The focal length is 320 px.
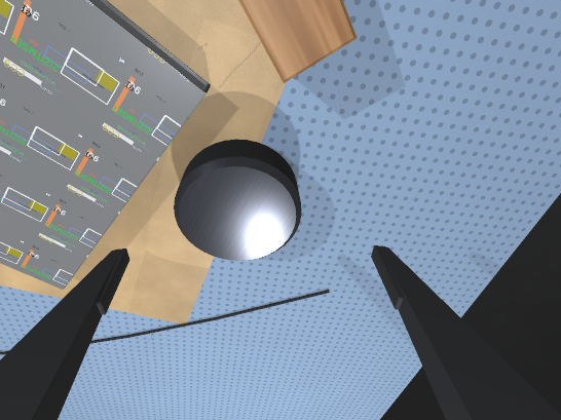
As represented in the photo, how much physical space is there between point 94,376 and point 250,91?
0.39 metres

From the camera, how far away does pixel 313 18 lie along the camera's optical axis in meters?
0.14

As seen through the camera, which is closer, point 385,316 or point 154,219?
point 154,219

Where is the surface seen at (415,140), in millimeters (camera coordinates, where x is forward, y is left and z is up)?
(221, -92, 48)

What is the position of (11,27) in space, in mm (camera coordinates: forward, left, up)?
(149, 134, 91)

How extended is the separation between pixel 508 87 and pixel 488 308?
2.00 meters

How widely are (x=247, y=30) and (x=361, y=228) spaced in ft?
0.55

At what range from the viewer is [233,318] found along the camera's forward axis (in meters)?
0.33

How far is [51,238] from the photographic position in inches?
8.93

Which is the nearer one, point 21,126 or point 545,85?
point 21,126

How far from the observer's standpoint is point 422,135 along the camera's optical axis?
0.22 meters

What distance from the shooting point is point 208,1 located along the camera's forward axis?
166 mm

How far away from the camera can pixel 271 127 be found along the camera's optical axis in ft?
0.69

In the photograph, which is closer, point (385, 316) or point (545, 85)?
point (545, 85)

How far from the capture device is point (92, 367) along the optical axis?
0.37 meters

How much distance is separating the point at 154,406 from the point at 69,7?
1.540 feet

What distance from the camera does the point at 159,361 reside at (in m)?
0.37

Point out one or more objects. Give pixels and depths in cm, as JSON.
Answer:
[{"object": "book", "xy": [42, 112], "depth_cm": 17.4}, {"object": "can", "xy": [237, 200], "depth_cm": 19.9}]
